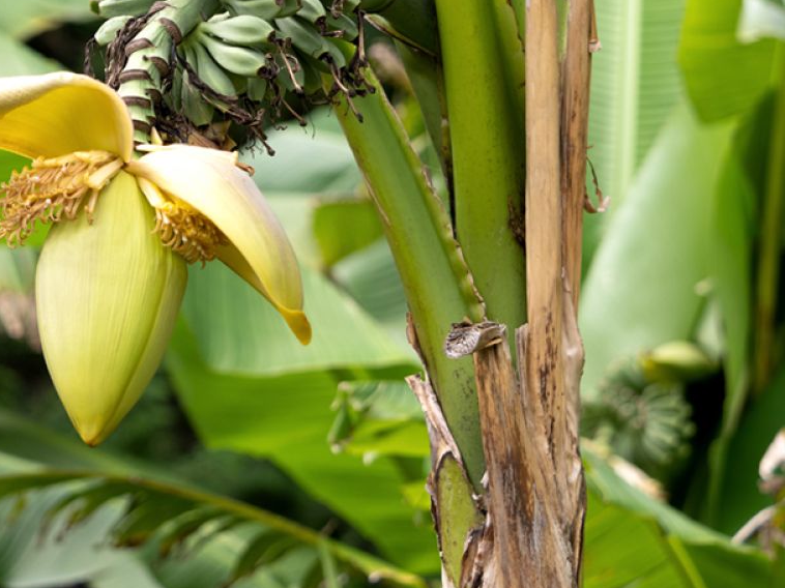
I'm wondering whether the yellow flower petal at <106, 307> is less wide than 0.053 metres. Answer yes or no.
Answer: no
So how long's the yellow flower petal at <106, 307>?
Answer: approximately 0.18 metres
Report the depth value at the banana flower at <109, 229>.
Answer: approximately 1.25 metres
